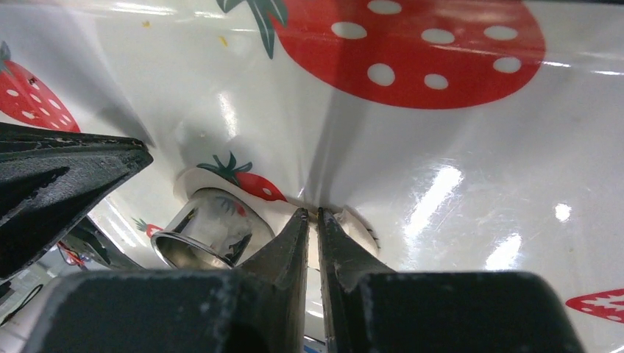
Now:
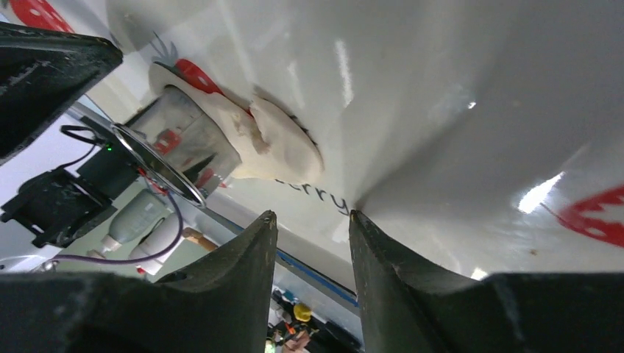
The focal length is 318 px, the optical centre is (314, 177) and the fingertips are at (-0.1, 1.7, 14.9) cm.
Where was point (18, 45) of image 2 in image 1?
[59, 156]
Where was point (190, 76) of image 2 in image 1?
[250, 185]
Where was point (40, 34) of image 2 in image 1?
[79, 142]
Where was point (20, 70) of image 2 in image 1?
[50, 180]
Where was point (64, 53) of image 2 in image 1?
[101, 158]
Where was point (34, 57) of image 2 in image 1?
[69, 166]
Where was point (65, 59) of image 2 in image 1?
[99, 164]
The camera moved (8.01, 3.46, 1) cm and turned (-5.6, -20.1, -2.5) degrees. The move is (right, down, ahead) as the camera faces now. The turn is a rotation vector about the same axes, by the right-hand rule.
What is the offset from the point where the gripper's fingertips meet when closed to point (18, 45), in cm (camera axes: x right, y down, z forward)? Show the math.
Match in image 1: (59, 156)
Lens distortion: small
Without the rotation = (59, 156) rotated by (5.6, 20.1, 2.5) degrees = (207, 124)
Parallax in x = 207 - 18 = 189 px
Pixels from centre = 207 - 314 = -107 px
Depth = (focal length * move right - pixels from centre * move ahead) / parallax = (318 * 8.01 - (-107) * 1) / 189 = (2547.18 - (-107)) / 189 = 2654.18 / 189 = 14.0 cm
Right of the camera ~ -13.2 cm
Down from the camera ~ -6.0 cm
From the fingertips = (right, down, depth) - fingertips = (-13.2, -6.0, 14.0) - (-0.1, 1.7, 14.9) = (-13.1, -7.7, -0.9) cm
Between the fingers? no
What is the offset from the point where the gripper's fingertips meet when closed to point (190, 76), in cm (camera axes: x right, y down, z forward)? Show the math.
Match in image 1: (250, 185)
Lens distortion: small
Without the rotation = (250, 185) rotated by (5.6, 20.1, 2.5) degrees = (363, 153)
Parallax in x = 363 - 190 = 173 px
Pixels from centre = 363 - 314 = 49 px
Depth = (focal length * move right - pixels from centre * move ahead) / parallax = (318 * 8.01 - 49 * 1) / 173 = (2547.18 - 49) / 173 = 2498.18 / 173 = 14.4 cm
Right of the camera = (x - centre x) * depth / focal length = (190 - 314) * 14.4 / 318 = -5.6 cm
Down from the camera = (y - centre y) * depth / focal length = (76 - 177) * 14.4 / 318 = -4.6 cm
From the fingertips = (right, down, depth) - fingertips = (-5.6, -4.6, 14.4) - (-0.1, 1.7, 14.9) = (-5.5, -6.3, -0.5) cm
Between the fingers? no
